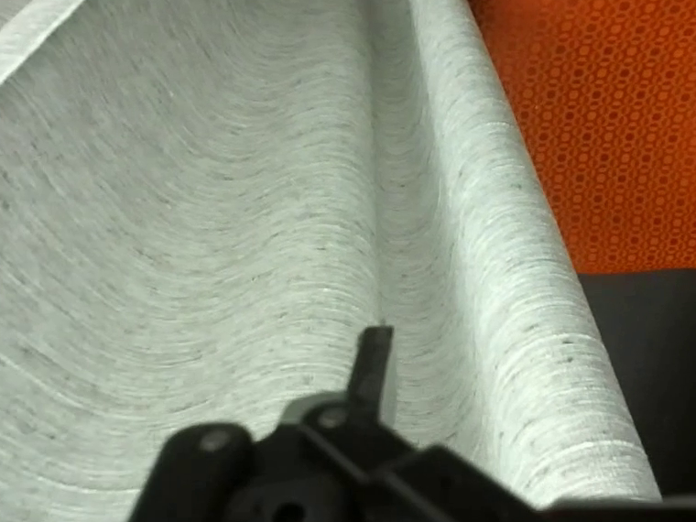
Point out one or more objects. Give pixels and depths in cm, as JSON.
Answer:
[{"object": "curtain", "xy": [294, 207], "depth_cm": 45.4}, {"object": "orange chair", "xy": [660, 114], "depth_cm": 73.2}]

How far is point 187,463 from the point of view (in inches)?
4.17

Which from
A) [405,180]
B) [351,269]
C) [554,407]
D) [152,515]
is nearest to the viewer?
[152,515]

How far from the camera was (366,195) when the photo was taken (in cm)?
47.6

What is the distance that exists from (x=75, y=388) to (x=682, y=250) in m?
0.765

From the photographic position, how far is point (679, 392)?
3.270 ft

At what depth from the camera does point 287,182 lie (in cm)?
48.1

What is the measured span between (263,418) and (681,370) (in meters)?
0.845

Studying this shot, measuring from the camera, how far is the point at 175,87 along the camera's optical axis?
1.695 feet

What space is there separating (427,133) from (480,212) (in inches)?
9.63

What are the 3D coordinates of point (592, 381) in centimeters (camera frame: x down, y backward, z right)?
(4.9, -26.0, 9.8)

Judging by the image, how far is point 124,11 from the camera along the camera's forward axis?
466 millimetres

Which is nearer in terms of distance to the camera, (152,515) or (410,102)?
(152,515)

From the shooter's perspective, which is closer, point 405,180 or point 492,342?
point 492,342

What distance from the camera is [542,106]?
745 mm

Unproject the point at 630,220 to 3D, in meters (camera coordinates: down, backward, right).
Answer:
(-0.053, -0.825, 0.364)

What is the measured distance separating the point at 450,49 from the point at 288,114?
0.474ft

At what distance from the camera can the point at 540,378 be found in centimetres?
26.8
